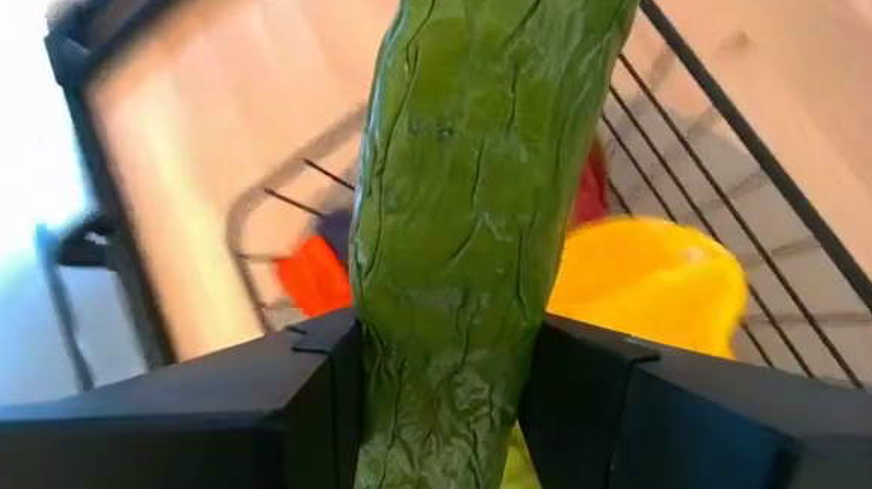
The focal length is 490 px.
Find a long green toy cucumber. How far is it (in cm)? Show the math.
Position in the image: (481, 227)
Edges: (356, 200), (559, 258)
Size in the image = √((559 - 356)² + (258 - 200)²) = 211 px
Actual size ≈ 3.5 cm
Depth = focal length × actual size / size in the image = 490 × 3.5 / 211 = 8.1 cm
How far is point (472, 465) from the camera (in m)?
0.09
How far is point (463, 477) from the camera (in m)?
0.09
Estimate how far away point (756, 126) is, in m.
0.28
